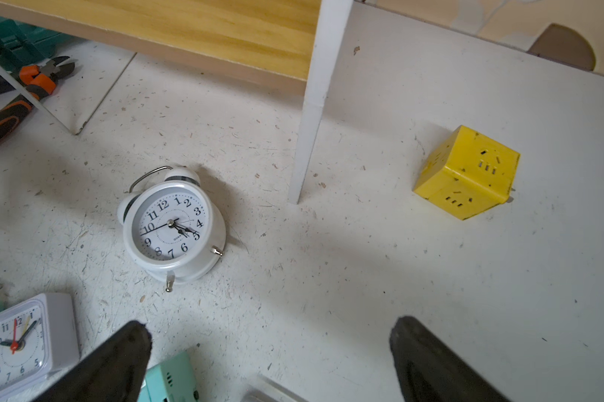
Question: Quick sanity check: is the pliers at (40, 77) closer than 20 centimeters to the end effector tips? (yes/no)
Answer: no

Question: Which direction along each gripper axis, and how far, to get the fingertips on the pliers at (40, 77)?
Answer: 29.5 centimeters left; 6.8 centimeters up; 28.5 centimeters forward

